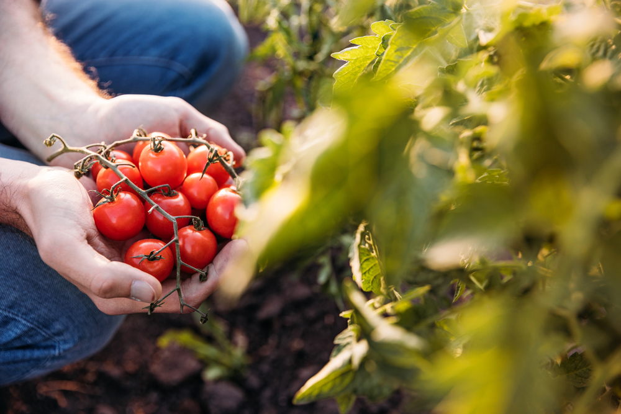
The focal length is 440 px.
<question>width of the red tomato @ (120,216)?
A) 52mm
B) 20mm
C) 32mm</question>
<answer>C) 32mm</answer>
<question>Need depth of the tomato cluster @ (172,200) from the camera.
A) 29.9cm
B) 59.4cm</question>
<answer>A) 29.9cm</answer>
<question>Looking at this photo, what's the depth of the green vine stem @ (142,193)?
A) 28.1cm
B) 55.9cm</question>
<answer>A) 28.1cm</answer>
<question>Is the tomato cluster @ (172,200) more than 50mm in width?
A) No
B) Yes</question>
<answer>B) Yes</answer>
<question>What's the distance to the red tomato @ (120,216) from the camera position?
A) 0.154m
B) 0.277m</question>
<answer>B) 0.277m</answer>
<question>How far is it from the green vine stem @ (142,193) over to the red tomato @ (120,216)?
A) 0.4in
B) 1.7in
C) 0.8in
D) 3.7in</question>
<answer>C) 0.8in</answer>
